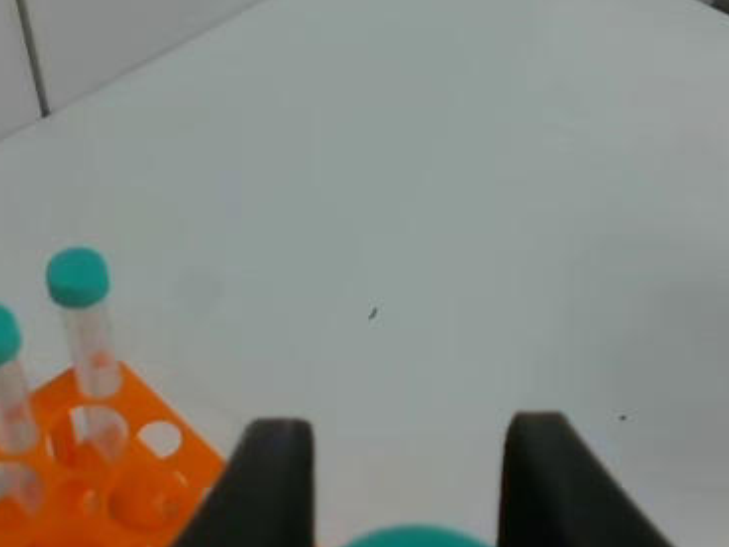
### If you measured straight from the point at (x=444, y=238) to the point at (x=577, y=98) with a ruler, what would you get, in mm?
147 millimetres

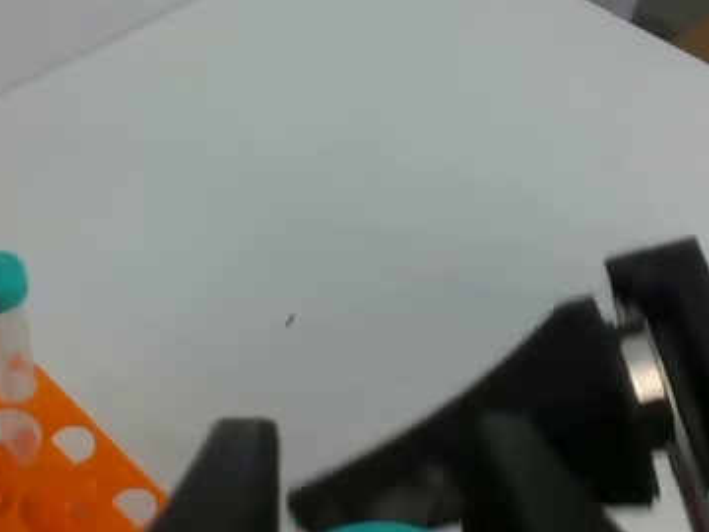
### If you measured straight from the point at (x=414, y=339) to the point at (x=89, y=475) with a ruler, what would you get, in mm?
175 millimetres

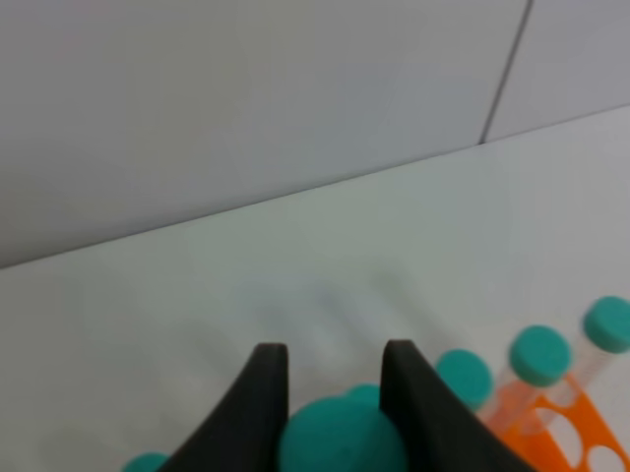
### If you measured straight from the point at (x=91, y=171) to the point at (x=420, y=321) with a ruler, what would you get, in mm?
211 millimetres

